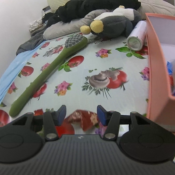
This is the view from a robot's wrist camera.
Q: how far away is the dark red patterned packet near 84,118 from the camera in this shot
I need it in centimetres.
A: 18.2
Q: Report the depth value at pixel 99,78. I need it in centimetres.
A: 27.2
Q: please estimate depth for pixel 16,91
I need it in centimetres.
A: 33.3
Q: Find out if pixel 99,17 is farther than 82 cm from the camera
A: nope
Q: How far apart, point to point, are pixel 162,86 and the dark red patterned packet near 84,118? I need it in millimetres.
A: 141
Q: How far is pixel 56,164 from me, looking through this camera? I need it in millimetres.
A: 35
